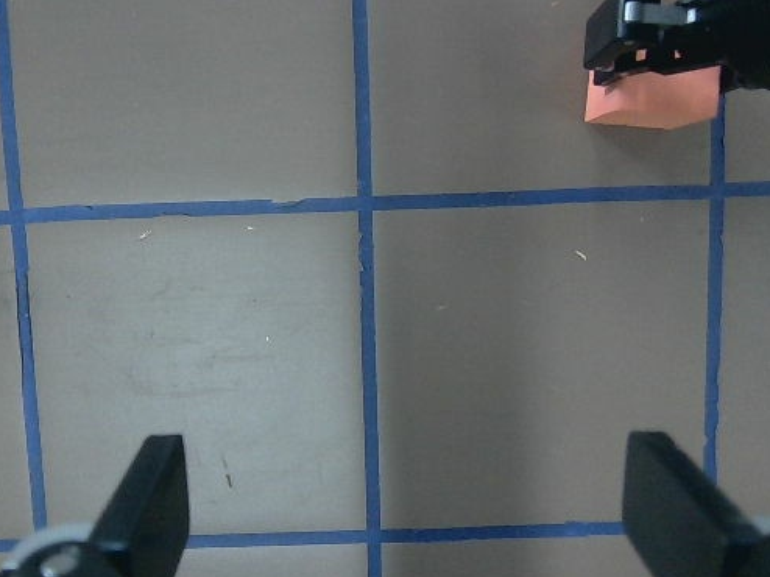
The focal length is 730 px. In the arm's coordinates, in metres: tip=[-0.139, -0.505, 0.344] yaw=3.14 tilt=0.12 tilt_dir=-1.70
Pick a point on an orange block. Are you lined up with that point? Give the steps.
Orange block: at (652, 99)
Where the gripper would land: (373, 284)
Error right in the image: about 0.166 m
Error up in the image: about 0.114 m
Image right, in the arm's axes = (cos(yaw), sin(yaw)) = (cos(3.14), sin(3.14)) = (-1.000, 0.002)
Image up, in the arm's axes = (-sin(yaw), cos(yaw)) = (-0.002, -1.000)
Move = error right * image right + error up * image up = 0.166 * (-1.000, 0.002) + 0.114 * (-0.002, -1.000) = (-0.166, -0.114) m
Target = tip + move = (-0.139, -0.505) + (-0.166, -0.114) = (-0.305, -0.619) m
Length of the move = sqrt((-0.166)^2 + (-0.114)^2) = 0.201 m
Lined up (within 0.02 m)? 0.201 >= 0.02, so no
